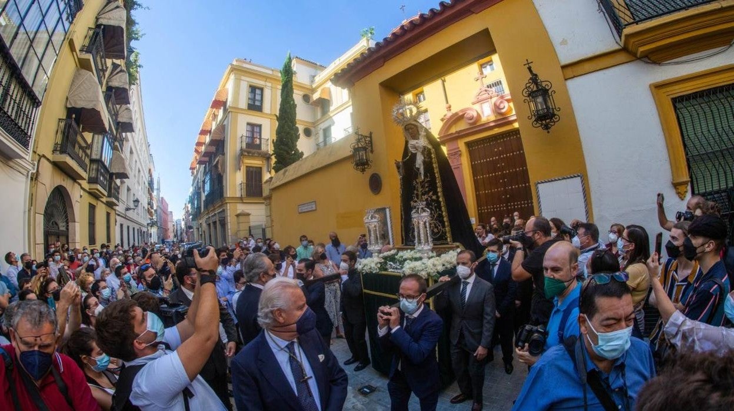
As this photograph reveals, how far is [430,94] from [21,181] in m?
13.4

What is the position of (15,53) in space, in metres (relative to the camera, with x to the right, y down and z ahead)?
(-8.91, -3.84, 8.32)

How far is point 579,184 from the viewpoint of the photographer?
6188mm

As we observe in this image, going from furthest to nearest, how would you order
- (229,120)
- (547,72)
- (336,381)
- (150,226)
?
1. (150,226)
2. (229,120)
3. (547,72)
4. (336,381)

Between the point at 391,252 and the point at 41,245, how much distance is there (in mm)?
10930

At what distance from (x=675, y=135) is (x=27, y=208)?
1498cm

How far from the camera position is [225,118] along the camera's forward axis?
2552 cm

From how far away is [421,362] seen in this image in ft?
9.36

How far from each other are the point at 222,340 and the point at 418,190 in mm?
4015

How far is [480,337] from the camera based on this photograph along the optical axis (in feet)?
11.9

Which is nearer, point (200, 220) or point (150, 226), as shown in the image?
point (200, 220)

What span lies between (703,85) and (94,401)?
28.0ft

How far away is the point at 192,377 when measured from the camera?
5.57ft

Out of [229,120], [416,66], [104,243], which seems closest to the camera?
[416,66]

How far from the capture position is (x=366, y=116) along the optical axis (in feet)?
32.4

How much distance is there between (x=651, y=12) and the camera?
560cm

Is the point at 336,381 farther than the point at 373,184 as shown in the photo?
No

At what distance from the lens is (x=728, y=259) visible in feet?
8.88

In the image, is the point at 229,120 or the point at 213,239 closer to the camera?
the point at 229,120

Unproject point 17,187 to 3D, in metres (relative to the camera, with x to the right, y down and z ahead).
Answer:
(-9.08, -0.47, 8.53)

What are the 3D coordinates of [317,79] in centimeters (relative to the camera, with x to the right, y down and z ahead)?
(-415, -1066, 2773)

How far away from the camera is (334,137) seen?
25953 millimetres

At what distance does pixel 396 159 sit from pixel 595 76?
4.80 m
